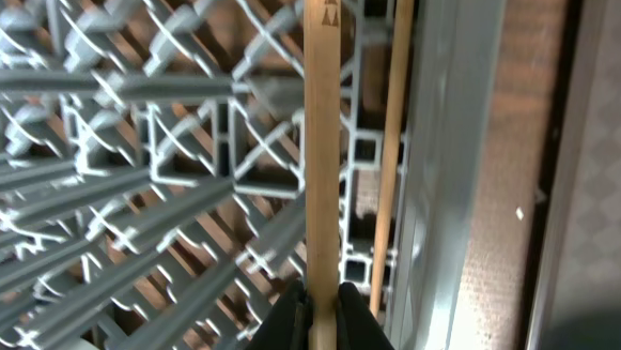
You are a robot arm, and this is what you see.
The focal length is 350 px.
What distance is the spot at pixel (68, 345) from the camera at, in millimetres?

Approximately 231 mm

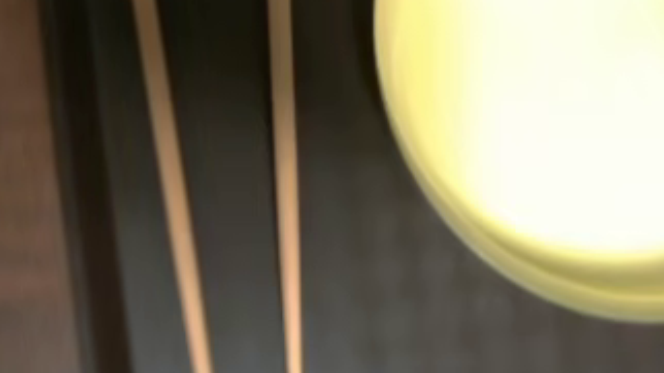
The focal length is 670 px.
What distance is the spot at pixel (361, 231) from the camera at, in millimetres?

Approximately 240 mm

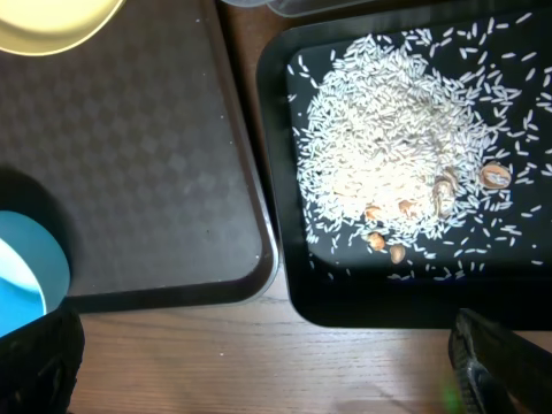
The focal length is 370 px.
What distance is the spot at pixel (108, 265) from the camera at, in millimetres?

Approximately 317 mm

